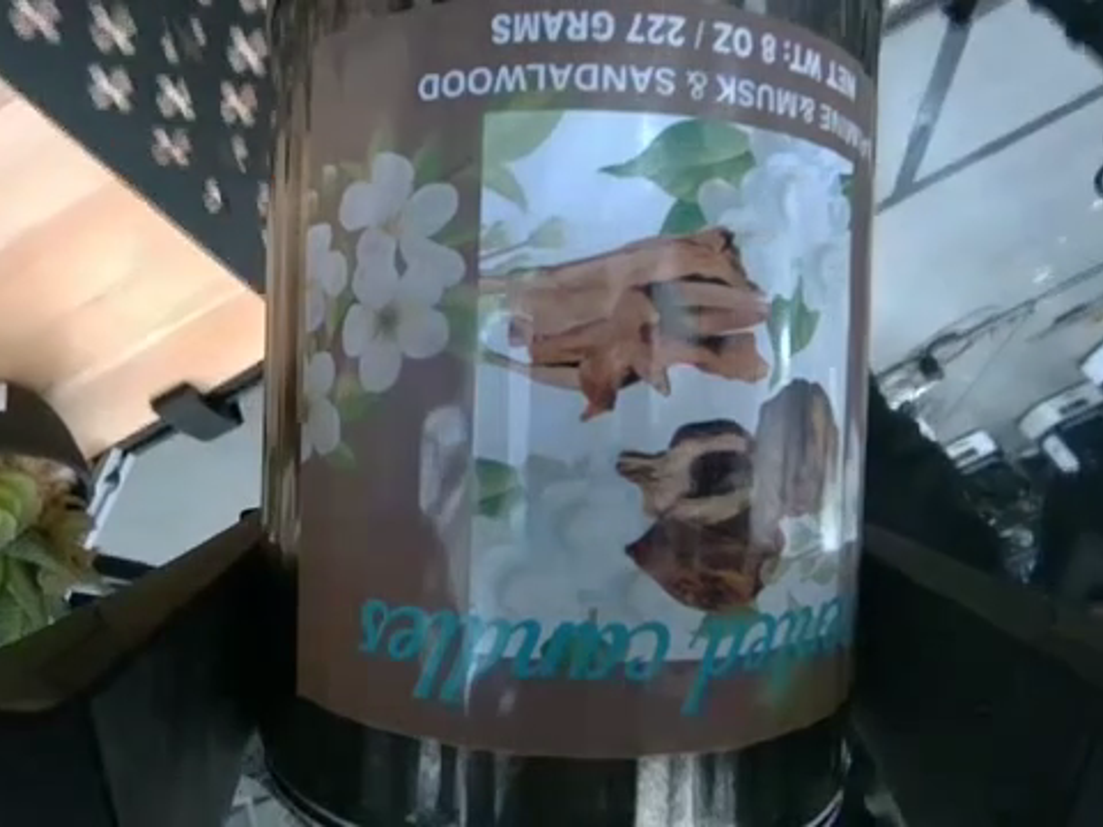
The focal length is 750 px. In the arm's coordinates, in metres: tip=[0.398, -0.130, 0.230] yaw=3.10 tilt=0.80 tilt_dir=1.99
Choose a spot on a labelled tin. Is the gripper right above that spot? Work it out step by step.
Labelled tin: pixel (571, 391)
Where the gripper would land: above the picture
Offset right in the picture ≈ -0.003 m
Offset up in the picture ≈ 0.047 m, ignoring height (the point only appears below the landing spot because of the viewpoint)
Picture right, in the arm's axes = (cos(yaw), sin(yaw)) = (cos(3.10), sin(3.10)) = (-0.999, 0.042)
Picture up, in the arm's axes = (-sin(yaw), cos(yaw)) = (-0.042, -0.999)
Move = offset right × picture right + offset up × picture up = -0.003 × (-0.999, 0.042) + 0.047 × (-0.042, -0.999) = (0.001, -0.047) m
Target = tip + move = (0.398, -0.130) + (0.001, -0.047) = (0.399, -0.177) m
Distance to move = √(0.001² + (-0.047)²) = 0.047 m
Lined up (within 0.02 m)? 0.047 ≥ 0.02, so no
